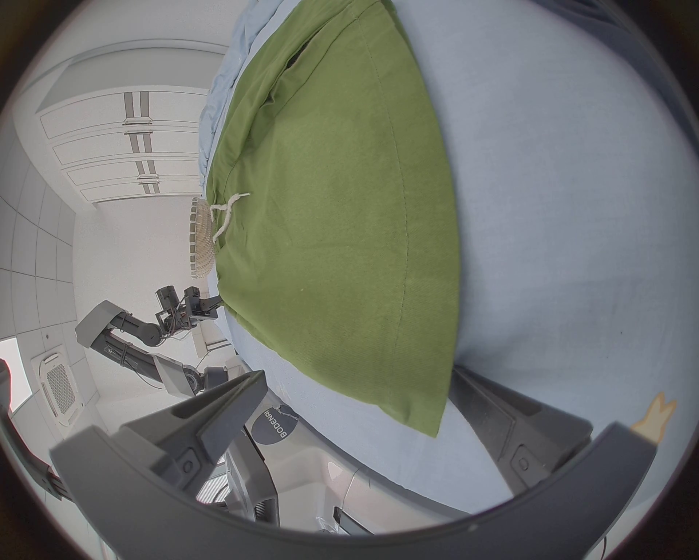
How far does pixel (432, 201) lie from the point of view of this shot? Reply in plain English.
Answer: Looks like 6.8 cm.
i need the depth for pixel (433, 226)
Reply in plain English.
Answer: 7.0 cm from the camera.
Tell me the distance between the camera and pixel (320, 124). Reply in plain English.
Answer: Looks like 10.9 cm.
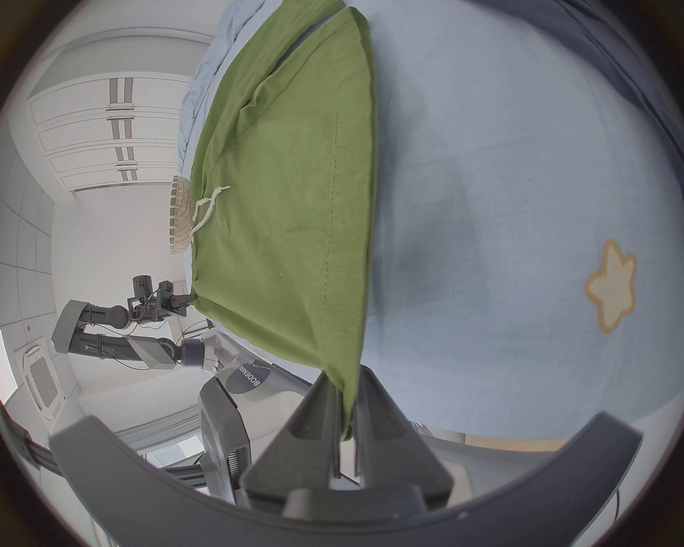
How far does pixel (263, 243) lie from the point of view of this shot? Reply in plain English.
Answer: Looks like 16.3 cm.
i need the depth for pixel (176, 334)
Reply in plain English.
Answer: 231.2 cm from the camera.
Tell me the distance between the camera and pixel (250, 240). Reply in plain English.
Answer: Looks like 17.8 cm.
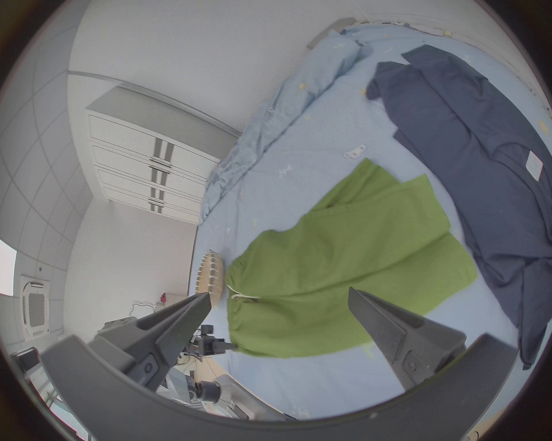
How far does pixel (233, 203) lie from the point of view of this shot? Reply in plain English.
Answer: Looks like 74.0 cm.
i need the depth for pixel (243, 297)
Reply in plain English.
Answer: 35.6 cm from the camera.
Tell me the distance between the camera and pixel (333, 333). Reply in plain English.
Answer: Looks like 19.3 cm.
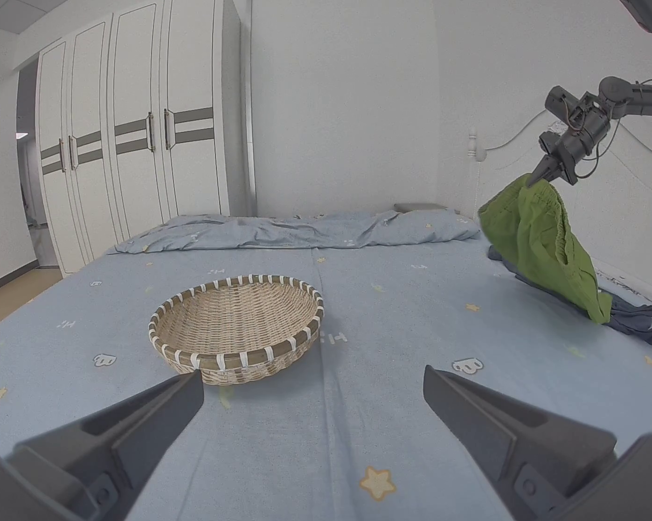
How far does pixel (365, 336) lie from the point of view of this shot? Reply in plain English.
Answer: Looks like 41.9 cm.
i need the depth for pixel (332, 359)
Reply in plain English.
Answer: 36.3 cm from the camera.
Tell me the distance between the camera and pixel (516, 125). Reply in plain English.
Answer: Looks like 95.6 cm.
